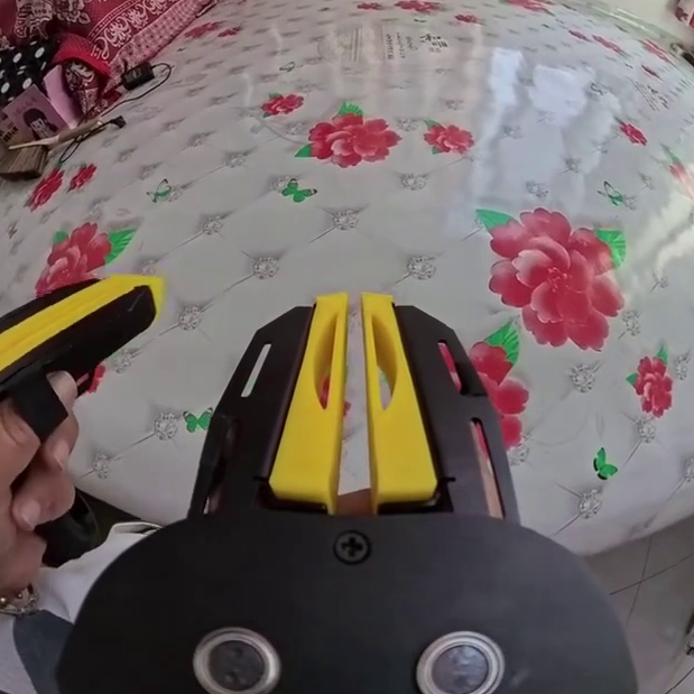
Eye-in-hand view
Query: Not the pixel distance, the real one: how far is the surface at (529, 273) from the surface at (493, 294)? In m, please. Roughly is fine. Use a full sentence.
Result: The actual distance between the surface at (529, 273) and the surface at (493, 294) is close to 0.07 m.
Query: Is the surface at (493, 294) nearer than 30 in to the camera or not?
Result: yes
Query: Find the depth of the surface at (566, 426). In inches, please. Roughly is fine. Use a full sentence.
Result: Along the camera's viewing axis, the surface at (566, 426) is 13 in out.
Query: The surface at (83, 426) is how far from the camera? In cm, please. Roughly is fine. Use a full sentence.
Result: The distance between the lens and the surface at (83, 426) is 36 cm.
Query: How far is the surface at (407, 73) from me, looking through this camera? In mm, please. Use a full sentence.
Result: The depth of the surface at (407, 73) is 522 mm.
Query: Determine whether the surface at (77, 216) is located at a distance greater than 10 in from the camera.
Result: yes
